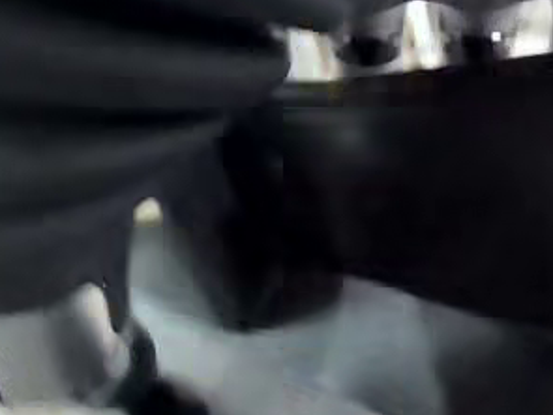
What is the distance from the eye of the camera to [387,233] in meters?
0.129

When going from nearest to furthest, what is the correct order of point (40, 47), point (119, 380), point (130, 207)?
point (40, 47)
point (130, 207)
point (119, 380)

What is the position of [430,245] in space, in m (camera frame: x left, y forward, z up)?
(-0.034, 0.120, -0.008)

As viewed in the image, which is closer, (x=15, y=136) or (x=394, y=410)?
(x=15, y=136)

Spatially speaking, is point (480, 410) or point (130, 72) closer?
point (130, 72)

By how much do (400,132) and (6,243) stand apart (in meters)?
0.077

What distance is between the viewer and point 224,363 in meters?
0.128

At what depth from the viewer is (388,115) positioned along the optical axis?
12.0 centimetres

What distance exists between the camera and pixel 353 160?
130mm

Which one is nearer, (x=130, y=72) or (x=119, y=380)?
(x=130, y=72)

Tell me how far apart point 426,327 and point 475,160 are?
0.037 metres

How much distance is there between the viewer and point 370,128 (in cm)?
12.4

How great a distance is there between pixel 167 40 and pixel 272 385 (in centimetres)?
7.9

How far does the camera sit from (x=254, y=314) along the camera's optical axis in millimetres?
141

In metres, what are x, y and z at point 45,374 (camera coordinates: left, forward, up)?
(0.032, 0.090, -0.024)

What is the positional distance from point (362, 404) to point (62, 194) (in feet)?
0.212

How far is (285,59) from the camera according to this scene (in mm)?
63

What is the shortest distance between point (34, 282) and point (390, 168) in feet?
0.243

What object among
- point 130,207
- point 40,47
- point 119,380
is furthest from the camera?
point 119,380

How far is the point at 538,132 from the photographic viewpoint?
0.094 metres

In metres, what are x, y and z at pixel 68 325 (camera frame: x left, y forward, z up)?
(0.028, 0.085, -0.016)

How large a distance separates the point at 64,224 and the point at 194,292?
0.083 m

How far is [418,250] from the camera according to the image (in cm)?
12.3
